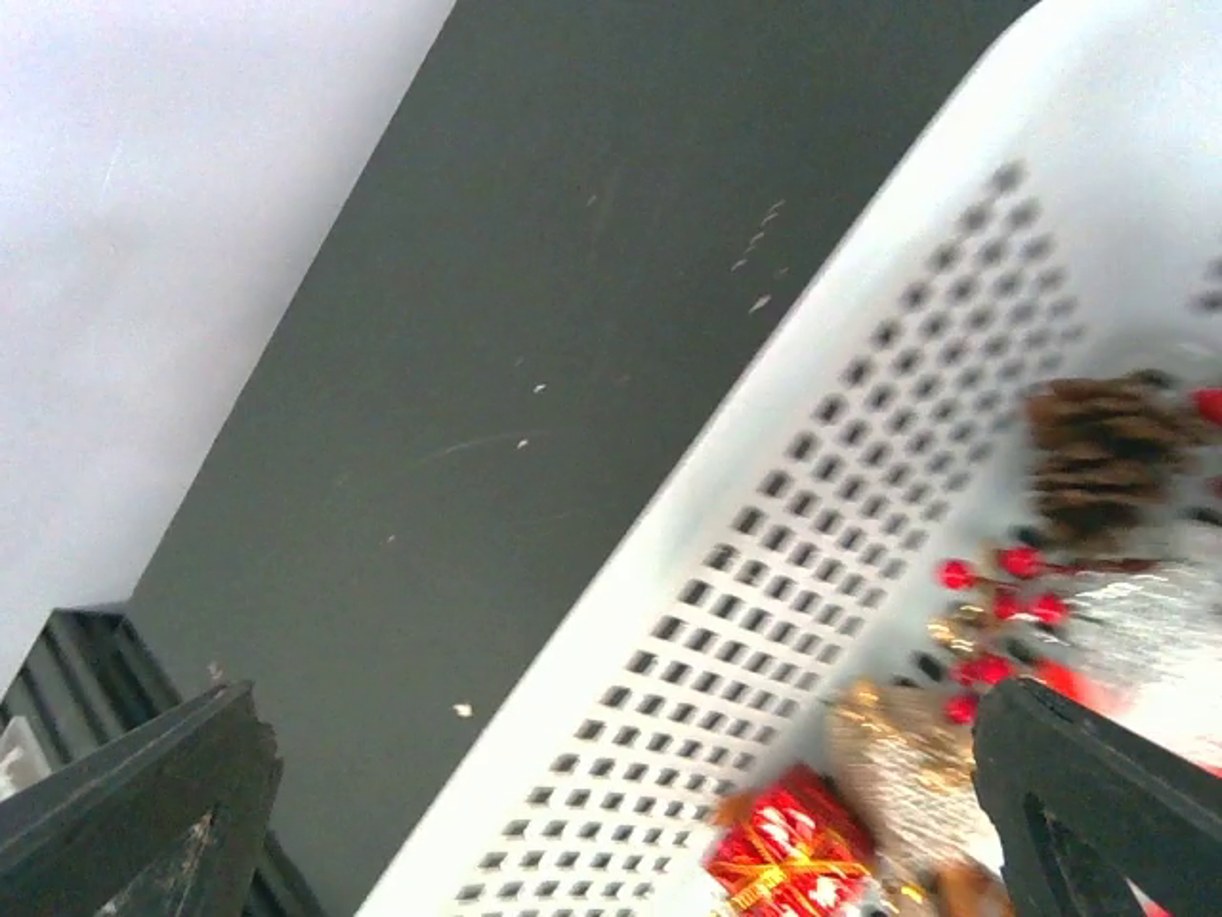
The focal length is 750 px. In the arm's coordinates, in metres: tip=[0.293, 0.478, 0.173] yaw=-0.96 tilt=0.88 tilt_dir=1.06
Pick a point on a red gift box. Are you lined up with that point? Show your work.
Red gift box: at (795, 854)
Going straight down, the gripper lands at: (853, 710)
Gap right in the picture ≈ -0.015 m
Gap up in the picture ≈ -0.036 m
Picture right, in the arm's axes = (cos(yaw), sin(yaw)) = (cos(-0.96), sin(-0.96)) = (0.574, -0.819)
Picture up, in the arm's axes = (-sin(yaw), cos(yaw)) = (0.819, 0.574)
Move = gap right · picture right + gap up · picture up = -0.015 · (0.574, -0.819) + (-0.036) · (0.819, 0.574) = (-0.038, -0.008) m
Goal = tip + move = (0.293, 0.478) + (-0.038, -0.008) = (0.255, 0.470) m
Length of the move = √((-0.038)² + (-0.008)²) = 0.039 m
Lined up (within 0.02 m)? 0.039 ≥ 0.02, so no
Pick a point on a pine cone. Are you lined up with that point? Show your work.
Pine cone: at (1114, 440)
Going straight down, the gripper lands at: (853, 710)
Gap right in the picture ≈ 0.073 m
Gap up in the picture ≈ 0.066 m
Picture right, in the arm's axes = (cos(yaw), sin(yaw)) = (cos(-0.96), sin(-0.96)) = (0.574, -0.819)
Picture up, in the arm's axes = (-sin(yaw), cos(yaw)) = (0.819, 0.574)
Move = gap right · picture right + gap up · picture up = 0.073 · (0.574, -0.819) + 0.066 · (0.819, 0.574) = (0.096, -0.022) m
Goal = tip + move = (0.293, 0.478) + (0.096, -0.022) = (0.389, 0.456) m
Length of the move = √(0.096² + (-0.022)²) = 0.098 m
Lined up (within 0.02 m)? 0.098 ≥ 0.02, so no
